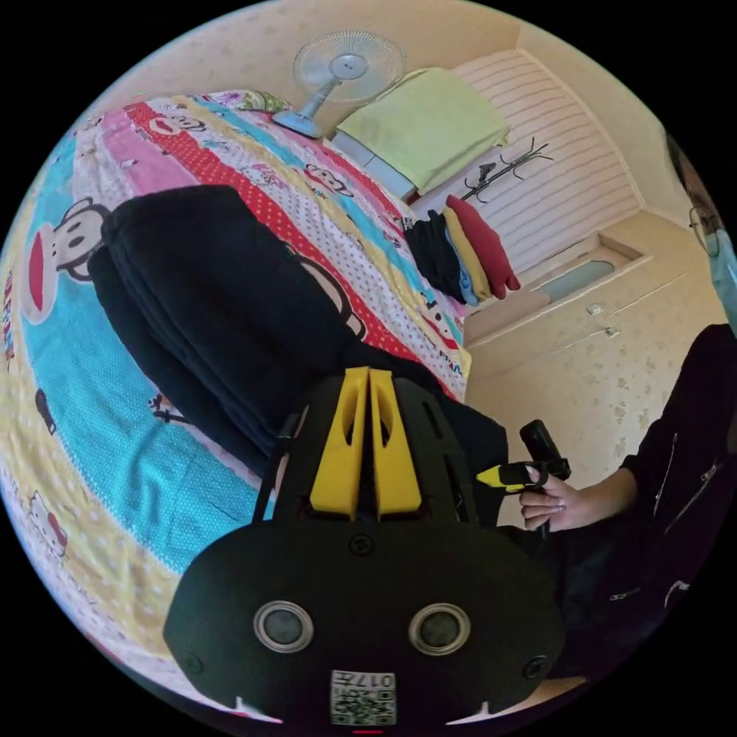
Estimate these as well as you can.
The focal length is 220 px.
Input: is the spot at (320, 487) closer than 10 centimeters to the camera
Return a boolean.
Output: true
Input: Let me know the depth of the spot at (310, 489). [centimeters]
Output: ~6.4 centimeters
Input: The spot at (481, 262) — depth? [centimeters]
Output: ~63.3 centimeters
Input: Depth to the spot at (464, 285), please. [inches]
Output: ~26.5 inches
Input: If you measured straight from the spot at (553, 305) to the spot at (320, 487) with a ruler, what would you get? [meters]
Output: ~2.234 meters
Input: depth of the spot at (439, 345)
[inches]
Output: ~21.3 inches
